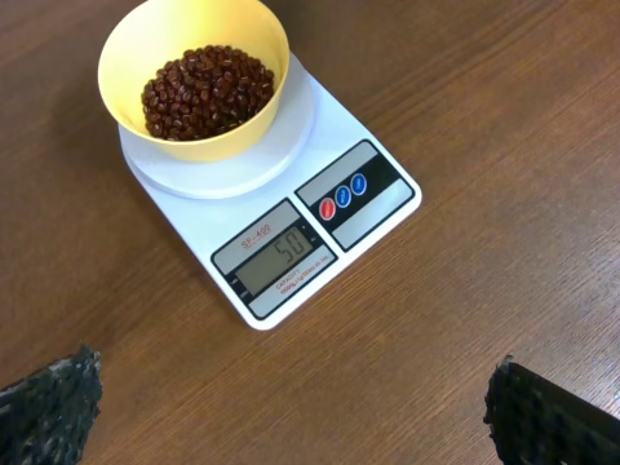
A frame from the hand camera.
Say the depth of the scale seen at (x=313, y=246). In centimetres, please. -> 28.6 centimetres
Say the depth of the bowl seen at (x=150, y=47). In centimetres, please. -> 28.9 centimetres
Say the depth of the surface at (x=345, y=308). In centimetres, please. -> 29.0 centimetres
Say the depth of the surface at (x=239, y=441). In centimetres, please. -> 26.4 centimetres
